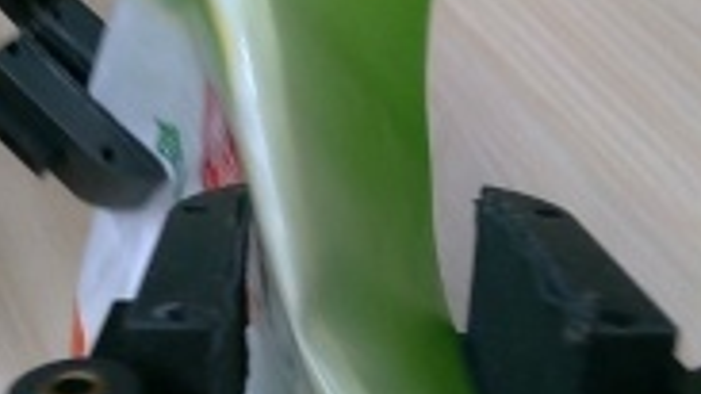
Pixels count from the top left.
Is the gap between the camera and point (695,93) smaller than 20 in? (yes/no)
yes
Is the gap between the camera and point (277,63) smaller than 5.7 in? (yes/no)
yes
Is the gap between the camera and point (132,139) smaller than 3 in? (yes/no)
no
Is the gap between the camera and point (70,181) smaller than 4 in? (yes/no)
no
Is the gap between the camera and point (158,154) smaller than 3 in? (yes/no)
no
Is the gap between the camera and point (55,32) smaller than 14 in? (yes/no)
yes
